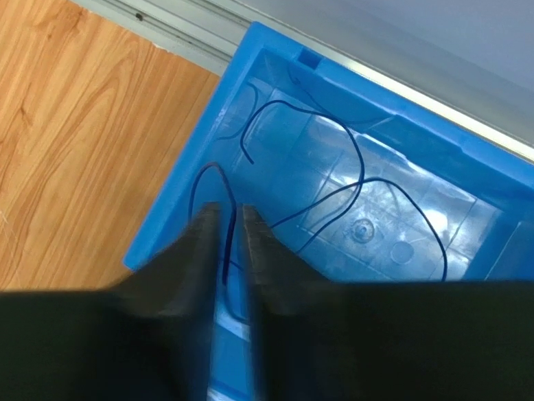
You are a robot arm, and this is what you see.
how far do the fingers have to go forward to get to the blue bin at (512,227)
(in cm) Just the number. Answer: 8
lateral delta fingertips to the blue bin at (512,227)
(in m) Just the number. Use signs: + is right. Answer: 0.20
